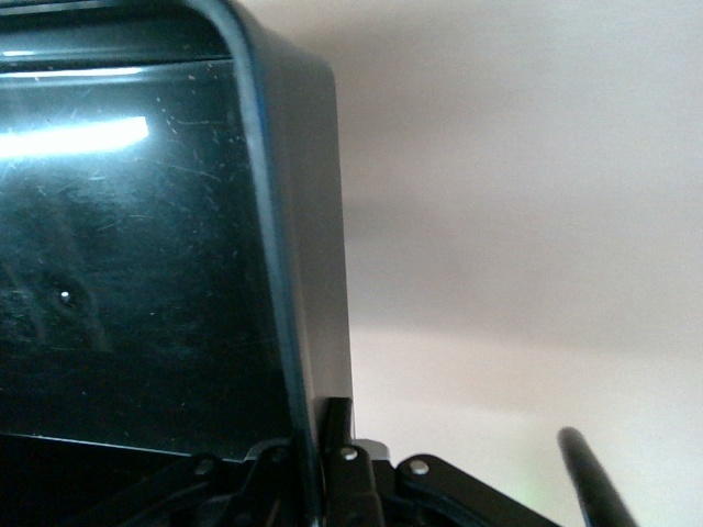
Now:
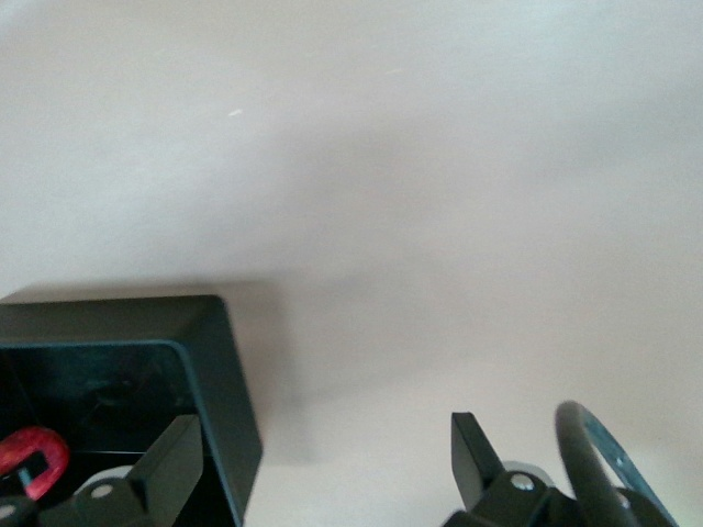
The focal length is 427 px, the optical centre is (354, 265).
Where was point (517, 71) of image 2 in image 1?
out of view
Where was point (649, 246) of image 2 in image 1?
[549, 223]
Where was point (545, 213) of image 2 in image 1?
[440, 152]
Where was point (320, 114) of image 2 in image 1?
out of view
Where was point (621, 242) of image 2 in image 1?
[518, 209]
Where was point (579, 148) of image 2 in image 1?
[494, 78]
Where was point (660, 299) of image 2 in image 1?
[546, 285]
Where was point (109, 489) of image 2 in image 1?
on the gripper
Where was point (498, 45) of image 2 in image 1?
out of view
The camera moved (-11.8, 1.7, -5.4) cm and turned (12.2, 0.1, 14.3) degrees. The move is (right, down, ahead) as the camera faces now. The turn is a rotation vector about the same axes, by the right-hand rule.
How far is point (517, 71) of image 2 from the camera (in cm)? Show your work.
In image 1: out of view, so can't triangulate
Depth: about 32.5 cm
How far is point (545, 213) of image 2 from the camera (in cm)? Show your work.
In image 1: (440, 152)
Lens distortion: small
With the camera's turn undone = (440, 152) rotated by (-12.2, -0.1, -14.3) degrees = (418, 228)
Shift in x = 418 - 545 = -127 px
Pixels from centre = 418 - 354 = 64 px
Depth = (focal length * move right - pixels from centre * move ahead) / shift = (427 * (-11.8) - 64 * (-5.4)) / (-127) = (-5038.6 - (-345.6)) / (-127) = -4693 / (-127) = 37.0 cm
